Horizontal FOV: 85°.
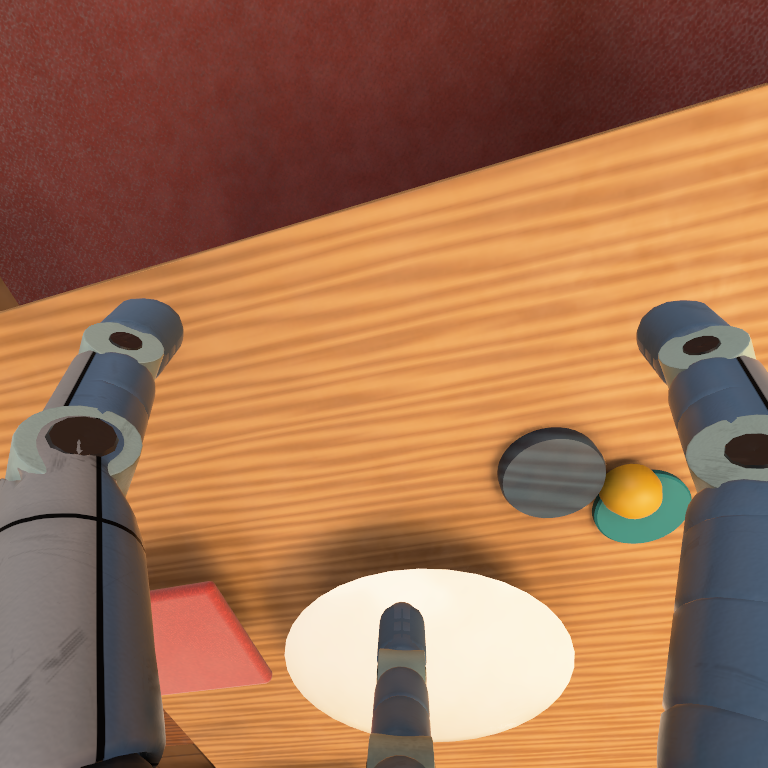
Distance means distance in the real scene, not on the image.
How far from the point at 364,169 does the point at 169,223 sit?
49.0 cm

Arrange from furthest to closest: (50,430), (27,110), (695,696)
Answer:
(27,110) > (50,430) > (695,696)

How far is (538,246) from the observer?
308mm

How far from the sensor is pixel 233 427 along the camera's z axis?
15.42 inches

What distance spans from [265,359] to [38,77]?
1038mm

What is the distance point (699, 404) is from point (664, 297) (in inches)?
11.77

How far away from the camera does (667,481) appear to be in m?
0.387

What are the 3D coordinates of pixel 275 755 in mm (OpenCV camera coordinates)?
(-175, 600, 670)

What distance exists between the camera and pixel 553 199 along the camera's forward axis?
0.963ft

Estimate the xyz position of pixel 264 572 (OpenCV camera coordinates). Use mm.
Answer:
(-138, 218, 479)

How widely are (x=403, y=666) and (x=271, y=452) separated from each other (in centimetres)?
28.7

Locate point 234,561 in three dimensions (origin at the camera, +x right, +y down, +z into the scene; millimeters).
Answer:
(-170, 202, 473)

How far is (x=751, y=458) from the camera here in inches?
2.43

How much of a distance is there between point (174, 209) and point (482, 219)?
37.10 inches

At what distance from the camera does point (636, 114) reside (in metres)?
0.866

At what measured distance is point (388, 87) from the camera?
864 millimetres

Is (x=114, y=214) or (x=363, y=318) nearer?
(x=363, y=318)

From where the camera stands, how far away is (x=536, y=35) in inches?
32.14

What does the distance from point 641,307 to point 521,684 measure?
0.401m

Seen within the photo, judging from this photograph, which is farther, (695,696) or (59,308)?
(59,308)

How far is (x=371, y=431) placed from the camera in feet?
1.269

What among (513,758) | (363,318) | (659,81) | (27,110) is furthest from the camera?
(27,110)

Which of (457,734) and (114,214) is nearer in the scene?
(457,734)
